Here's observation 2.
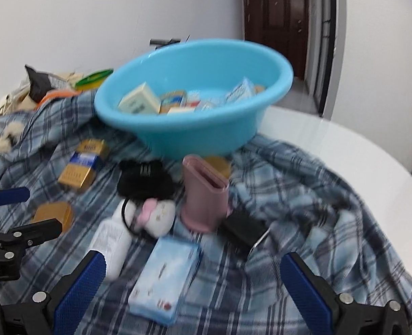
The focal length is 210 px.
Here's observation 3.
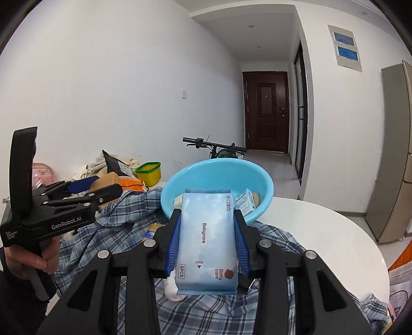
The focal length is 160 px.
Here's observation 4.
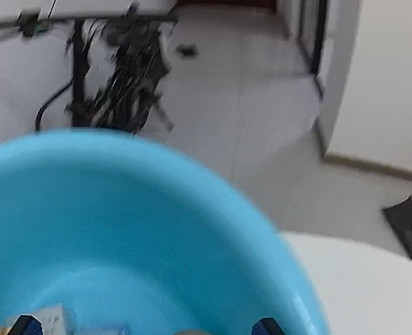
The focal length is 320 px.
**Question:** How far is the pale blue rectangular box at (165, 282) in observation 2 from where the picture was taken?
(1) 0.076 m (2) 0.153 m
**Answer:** 2

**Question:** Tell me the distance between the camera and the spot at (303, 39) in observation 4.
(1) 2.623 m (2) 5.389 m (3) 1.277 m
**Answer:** 1

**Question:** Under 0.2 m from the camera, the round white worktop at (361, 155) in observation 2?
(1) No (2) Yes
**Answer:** 1

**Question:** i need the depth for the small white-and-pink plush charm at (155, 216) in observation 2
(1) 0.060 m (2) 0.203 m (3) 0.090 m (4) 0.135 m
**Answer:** 2

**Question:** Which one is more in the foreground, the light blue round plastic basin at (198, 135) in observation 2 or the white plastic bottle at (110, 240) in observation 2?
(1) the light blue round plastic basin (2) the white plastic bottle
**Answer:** 2

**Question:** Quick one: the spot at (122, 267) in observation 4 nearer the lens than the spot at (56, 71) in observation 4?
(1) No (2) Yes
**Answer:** 2

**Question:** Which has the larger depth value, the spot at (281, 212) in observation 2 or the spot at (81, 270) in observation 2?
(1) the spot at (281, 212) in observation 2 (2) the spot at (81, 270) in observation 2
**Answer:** 1

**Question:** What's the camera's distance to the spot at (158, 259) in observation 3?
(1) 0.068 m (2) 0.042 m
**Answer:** 1

